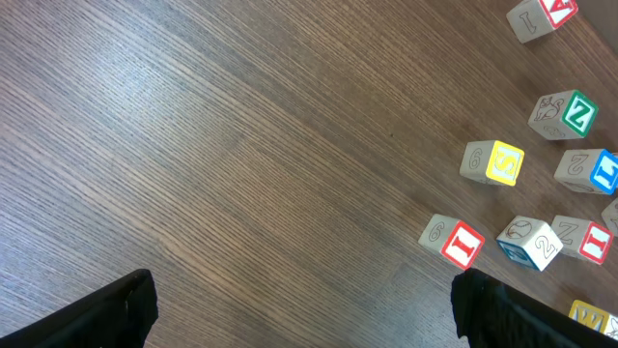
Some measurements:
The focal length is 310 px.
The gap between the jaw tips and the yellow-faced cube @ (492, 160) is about eight inches.
